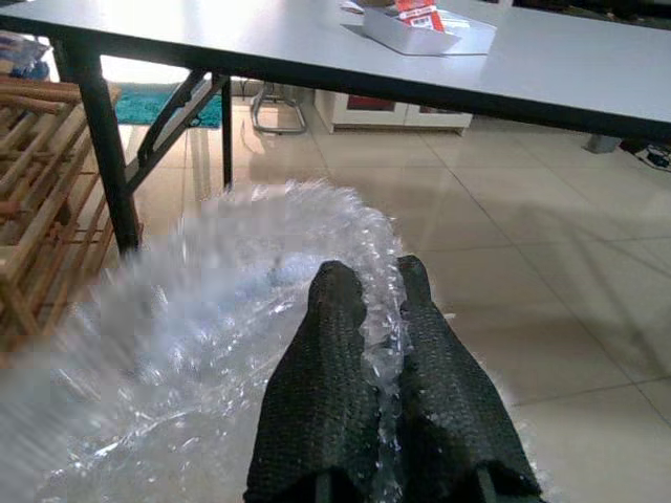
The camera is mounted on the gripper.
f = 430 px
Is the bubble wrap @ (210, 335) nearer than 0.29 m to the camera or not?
yes
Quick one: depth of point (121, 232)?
0.644 m
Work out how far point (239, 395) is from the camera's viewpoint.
0.106 m
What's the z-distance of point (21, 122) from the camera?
0.771 m
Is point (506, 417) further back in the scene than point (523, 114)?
no
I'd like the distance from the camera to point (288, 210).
0.137 m
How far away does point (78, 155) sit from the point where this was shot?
0.710 m
